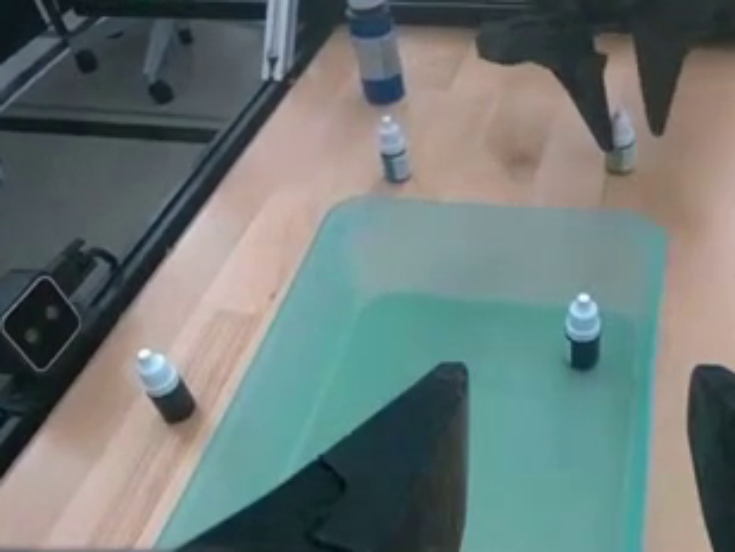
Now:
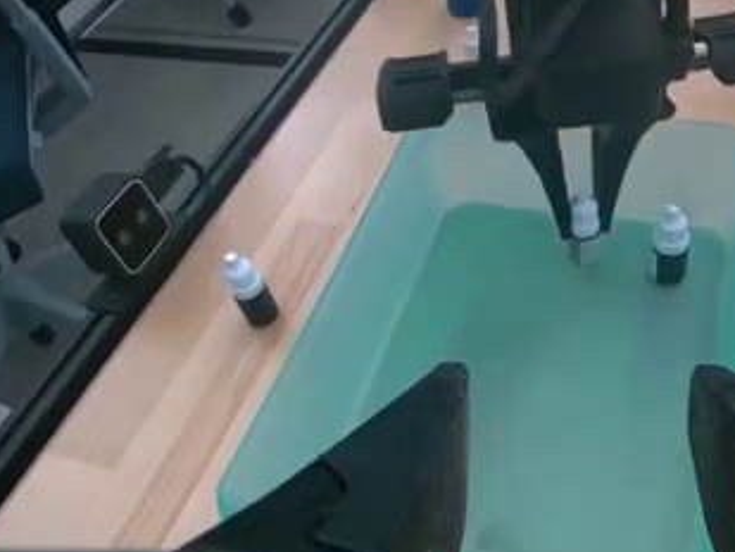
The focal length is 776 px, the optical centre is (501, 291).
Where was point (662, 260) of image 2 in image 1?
[576, 346]
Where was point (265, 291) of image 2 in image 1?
[180, 386]
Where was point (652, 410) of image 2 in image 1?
[572, 490]
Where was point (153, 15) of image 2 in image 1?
[70, 91]
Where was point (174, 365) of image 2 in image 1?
[85, 466]
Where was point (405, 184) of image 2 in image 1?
[326, 268]
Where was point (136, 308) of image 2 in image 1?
[45, 407]
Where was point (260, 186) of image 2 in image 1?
[176, 277]
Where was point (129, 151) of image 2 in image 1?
[43, 230]
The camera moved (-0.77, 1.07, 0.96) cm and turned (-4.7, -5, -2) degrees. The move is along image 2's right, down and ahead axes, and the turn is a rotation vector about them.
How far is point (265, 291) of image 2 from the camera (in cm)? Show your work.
Match in image 1: (180, 386)
Lens distortion: small
Corrected for the turn = (180, 386) rotated by (4.7, 5, 2) degrees = (257, 310)
Shift in y = 310 - 291 = 19 px
Pixels from centre = 310 - 291 = 19 px
Depth = (focal length * move down - pixels from centre * move ahead) / shift = (776 * 1.07 - 19 * 0.96) / 19 = (830.32 - 18.24) / 19 = 812.08 / 19 = 42.7 cm
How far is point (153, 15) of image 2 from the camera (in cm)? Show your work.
Match in image 1: (70, 91)
Lens distortion: small
Corrected for the turn = (70, 91) rotated by (4.7, 5, 2) degrees = (153, 18)
Shift in y = 18 - 15 = 3 px, too small to triangulate
Estimated depth: about 244.0 cm
